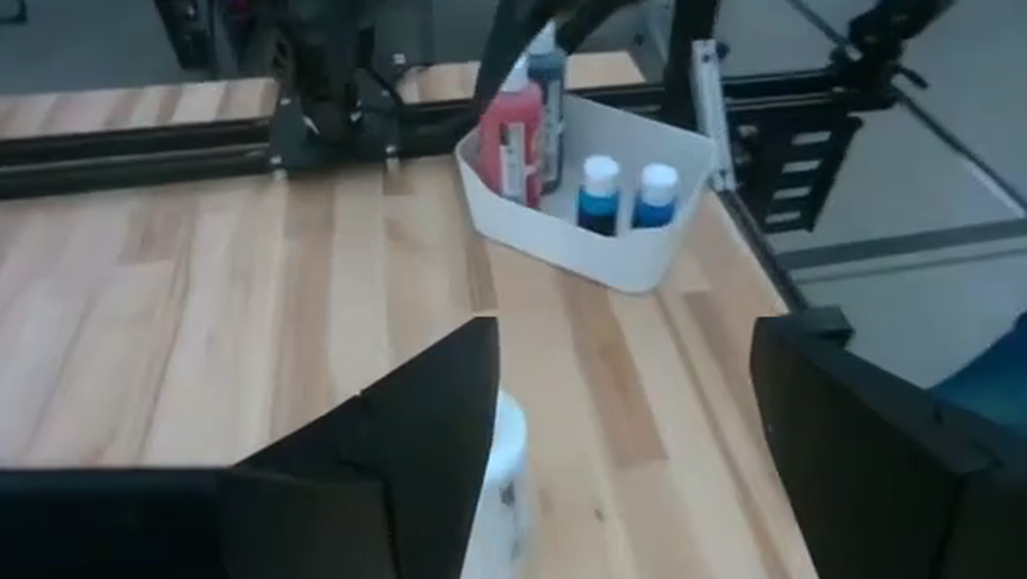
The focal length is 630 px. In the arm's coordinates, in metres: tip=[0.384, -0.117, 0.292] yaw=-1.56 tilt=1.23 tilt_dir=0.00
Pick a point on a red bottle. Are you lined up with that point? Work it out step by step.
Red bottle: at (509, 127)
Where the gripper would land, going straight down: below the image
Error right in the image ≈ -0.061 m
Error up in the image ≈ 0.351 m
Image right, in the arm's axes = (cos(yaw), sin(yaw)) = (cos(-1.56), sin(-1.56)) = (0.011, -1.000)
Image up, in the arm's axes = (-sin(yaw), cos(yaw)) = (1.000, 0.011)
Move = error right × image right + error up × image up = -0.061 × (0.011, -1.000) + 0.351 × (1.000, 0.011) = (0.350, 0.065) m
Goal = tip + move = (0.384, -0.117) + (0.350, 0.065) = (0.734, -0.052) m
Length of the move = √(0.350² + 0.065²) = 0.356 m
Lined up (within 0.02 m)? 0.356 ≥ 0.02, so no
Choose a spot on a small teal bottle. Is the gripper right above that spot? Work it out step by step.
Small teal bottle: at (657, 193)
Where the gripper would land, going straight down: below the image
Error right in the image ≈ 0.051 m
Error up in the image ≈ 0.315 m
Image right, in the arm's axes = (cos(yaw), sin(yaw)) = (cos(-1.56), sin(-1.56)) = (0.011, -1.000)
Image up, in the arm's axes = (-sin(yaw), cos(yaw)) = (1.000, 0.011)
Move = error right × image right + error up × image up = 0.051 × (0.011, -1.000) + 0.315 × (1.000, 0.011) = (0.316, -0.048) m
Goal = tip + move = (0.384, -0.117) + (0.316, -0.048) = (0.700, -0.165) m
Length of the move = √(0.316² + (-0.048)²) = 0.320 m
Lined up (within 0.02 m)? 0.320 ≥ 0.02, so no
